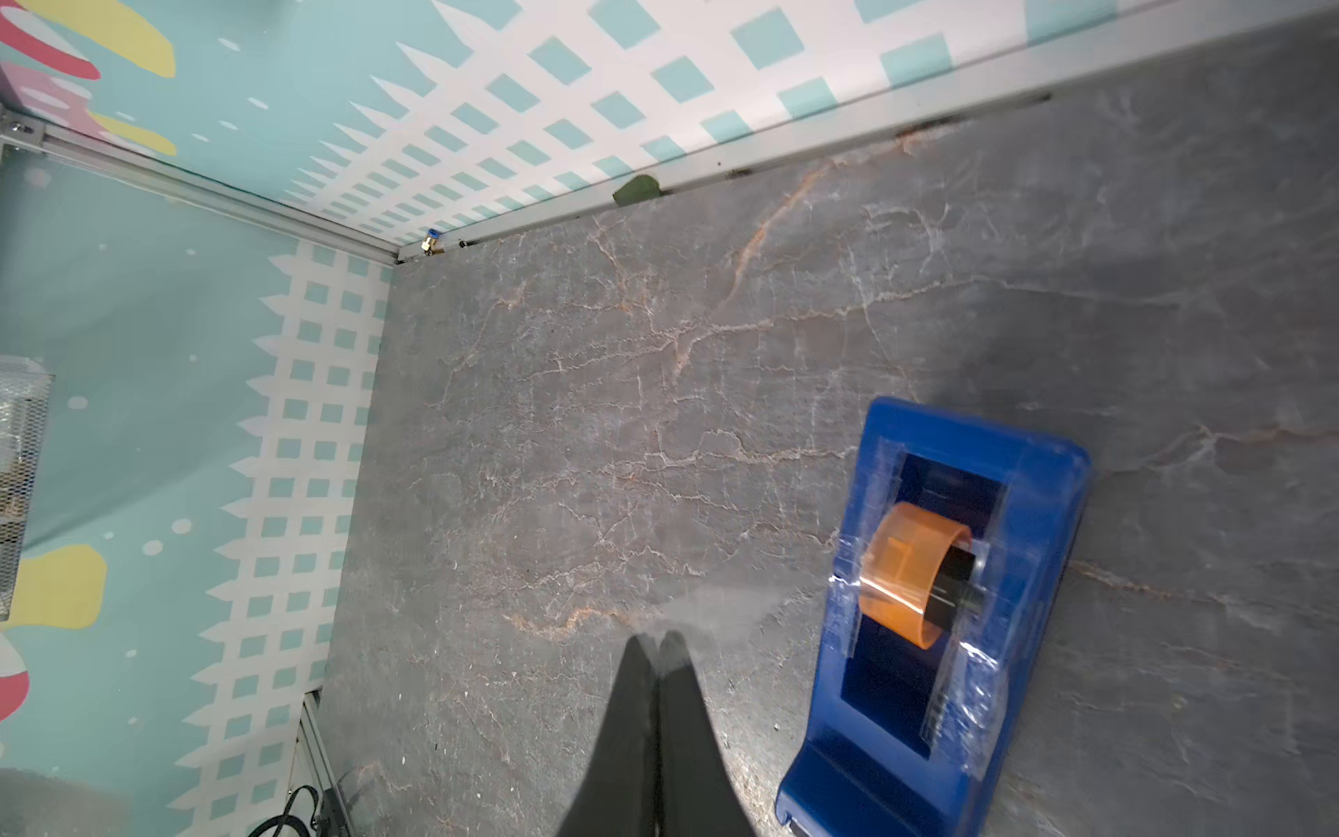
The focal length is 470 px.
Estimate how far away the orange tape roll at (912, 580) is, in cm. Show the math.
Real size ≈ 3.7 cm
Opposite edges: (890, 628), (929, 511)
Size in pixels = sqrt((929 - 890)^2 + (628 - 511)^2) = 123 px
Depth = focal length * real size / size in pixels = 470 * 3.7 / 123 = 14.1 cm
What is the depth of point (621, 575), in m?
0.327
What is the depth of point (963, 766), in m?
0.140
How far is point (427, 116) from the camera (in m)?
0.394
